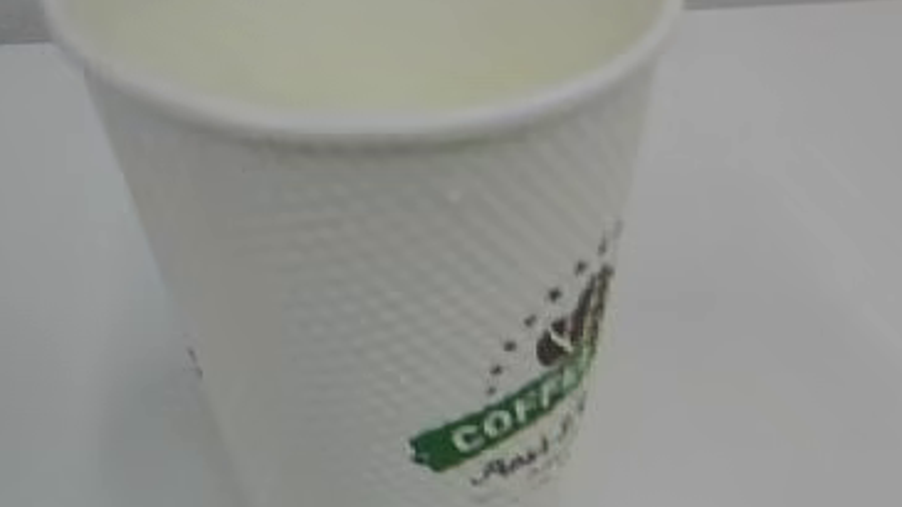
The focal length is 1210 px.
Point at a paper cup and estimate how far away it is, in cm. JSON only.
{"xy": [369, 75], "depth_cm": 22.0}
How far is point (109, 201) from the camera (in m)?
0.330
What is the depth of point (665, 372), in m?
0.288
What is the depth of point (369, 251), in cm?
15.2
